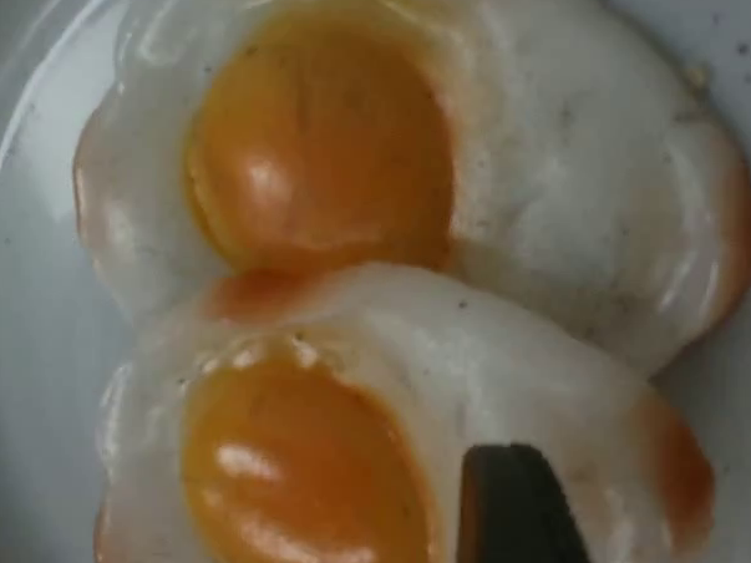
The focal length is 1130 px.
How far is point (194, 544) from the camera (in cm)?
15.7
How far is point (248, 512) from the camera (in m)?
0.15
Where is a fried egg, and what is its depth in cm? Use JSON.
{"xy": [389, 102], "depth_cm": 13.1}
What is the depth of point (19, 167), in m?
0.17
